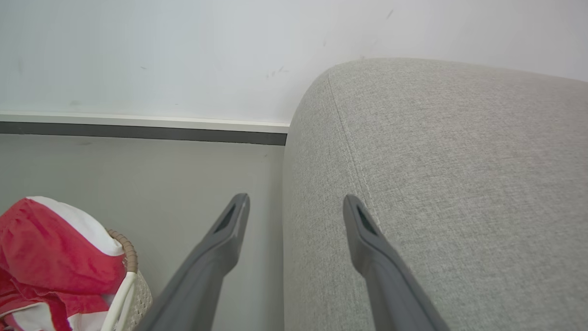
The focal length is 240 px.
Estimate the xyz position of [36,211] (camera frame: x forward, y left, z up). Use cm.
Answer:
(27.8, 31.5, -5.5)

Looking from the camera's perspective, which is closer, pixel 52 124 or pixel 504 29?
pixel 504 29

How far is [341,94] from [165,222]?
44.0 centimetres

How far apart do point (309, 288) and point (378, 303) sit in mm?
113

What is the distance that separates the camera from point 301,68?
0.558m

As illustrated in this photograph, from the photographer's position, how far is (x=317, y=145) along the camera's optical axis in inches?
9.24

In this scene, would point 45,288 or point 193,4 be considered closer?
point 45,288

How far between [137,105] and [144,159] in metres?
0.134

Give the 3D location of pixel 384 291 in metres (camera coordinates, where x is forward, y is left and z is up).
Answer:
(0.062, -0.025, -0.035)

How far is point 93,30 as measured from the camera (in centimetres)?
48.6

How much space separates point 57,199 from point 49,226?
310 mm

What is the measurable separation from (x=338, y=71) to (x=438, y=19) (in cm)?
35.8

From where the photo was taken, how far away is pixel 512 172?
14.6cm

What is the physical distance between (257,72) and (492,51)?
21.09 inches

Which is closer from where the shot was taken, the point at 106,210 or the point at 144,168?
the point at 106,210

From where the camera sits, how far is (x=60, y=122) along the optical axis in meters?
0.607

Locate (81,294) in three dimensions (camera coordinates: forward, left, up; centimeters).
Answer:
(28.4, 27.2, -16.3)

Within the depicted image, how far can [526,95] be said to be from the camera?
0.215m

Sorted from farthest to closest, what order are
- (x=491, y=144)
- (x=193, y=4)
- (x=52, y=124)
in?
(x=52, y=124) → (x=193, y=4) → (x=491, y=144)

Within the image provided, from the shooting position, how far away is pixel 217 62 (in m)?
0.543

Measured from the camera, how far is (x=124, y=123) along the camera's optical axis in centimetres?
62.1

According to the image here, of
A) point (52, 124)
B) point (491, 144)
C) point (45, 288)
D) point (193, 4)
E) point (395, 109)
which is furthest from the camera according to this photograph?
point (52, 124)

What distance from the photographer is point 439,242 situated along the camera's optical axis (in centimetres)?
12.4
